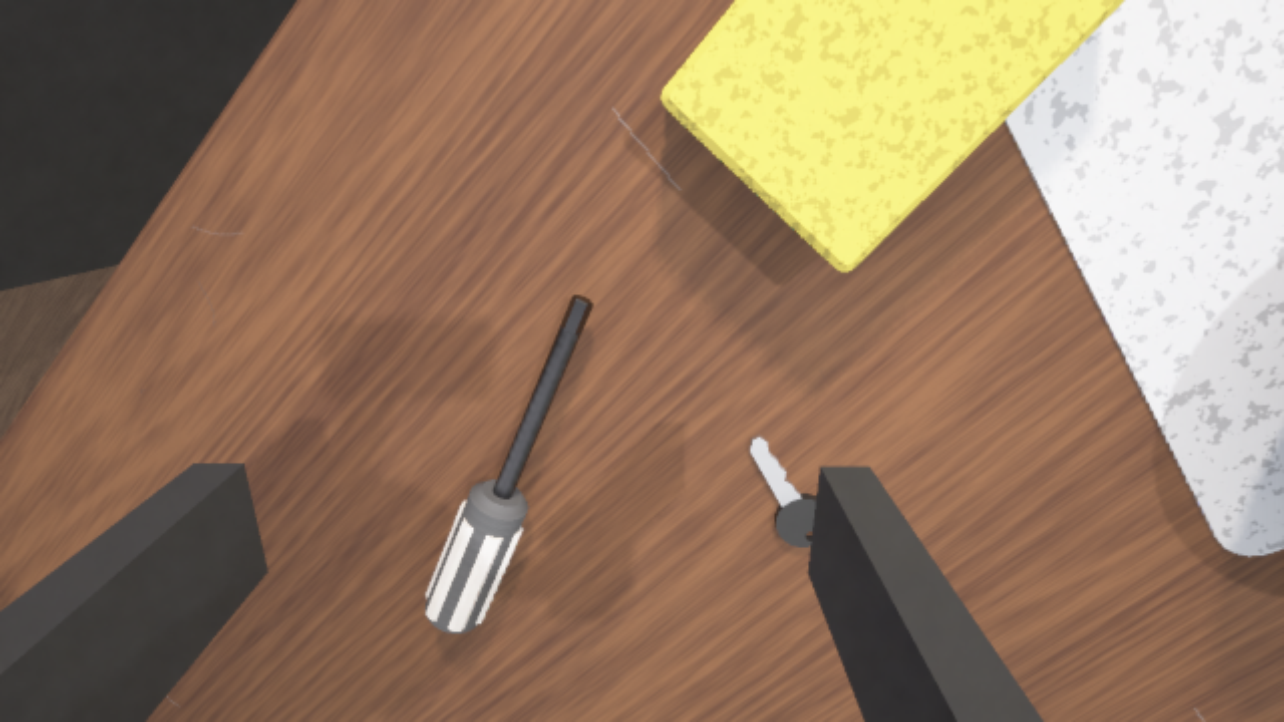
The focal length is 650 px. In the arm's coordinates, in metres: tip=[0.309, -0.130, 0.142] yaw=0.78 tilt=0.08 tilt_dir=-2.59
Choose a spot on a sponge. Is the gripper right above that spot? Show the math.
Sponge: pixel (865, 99)
Going straight down, the gripper lands at: (598, 363)
Gap right in the image ~ 0.065 m
Gap up in the image ~ 0.076 m
Image right, in the arm's axes = (cos(yaw), sin(yaw)) = (cos(0.78), sin(0.78)) = (0.711, 0.703)
Image up, in the arm's axes = (-sin(yaw), cos(yaw)) = (-0.703, 0.711)
Move = gap right * image right + gap up * image up = 0.065 * (0.711, 0.703) + 0.076 * (-0.703, 0.711) = (-0.007, 0.100) m
Goal = tip + move = (0.309, -0.130) + (-0.007, 0.100) = (0.302, -0.030) m
Length of the move = sqrt((-0.007)**2 + 0.100**2) = 0.100 m
Lined up (within 0.02 m)? 0.100 >= 0.02, so no
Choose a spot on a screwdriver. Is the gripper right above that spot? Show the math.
Screwdriver: pixel (498, 502)
Going straight down, the gripper lands at: (598, 363)
Gap right in the image ~ -0.030 m
Gap up in the image ~ -0.042 m
Image right, in the arm's axes = (cos(yaw), sin(yaw)) = (cos(0.78), sin(0.78)) = (0.711, 0.703)
Image up, in the arm's axes = (-sin(yaw), cos(yaw)) = (-0.703, 0.711)
Move = gap right * image right + gap up * image up = -0.030 * (0.711, 0.703) + (-0.042) * (-0.703, 0.711) = (0.008, -0.051) m
Goal = tip + move = (0.309, -0.130) + (0.008, -0.051) = (0.317, -0.181) m
Length of the move = sqrt(0.008**2 + (-0.051)**2) = 0.052 m
Lined up (within 0.02 m)? 0.052 >= 0.02, so no
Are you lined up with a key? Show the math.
Key: pixel (789, 498)
Going straight down, the gripper lands at: (598, 363)
Gap right in the image ~ 0.062 m
Gap up in the image ~ -0.044 m
Image right, in the arm's axes = (cos(yaw), sin(yaw)) = (cos(0.78), sin(0.78)) = (0.711, 0.703)
Image up, in the arm's axes = (-sin(yaw), cos(yaw)) = (-0.703, 0.711)
Move = gap right * image right + gap up * image up = 0.062 * (0.711, 0.703) + (-0.044) * (-0.703, 0.711) = (0.075, 0.012) m
Goal = tip + move = (0.309, -0.130) + (0.075, 0.012) = (0.384, -0.118) m
Length of the move = sqrt(0.075**2 + 0.012**2) = 0.076 m
Lined up (within 0.02 m)? 0.076 >= 0.02, so no
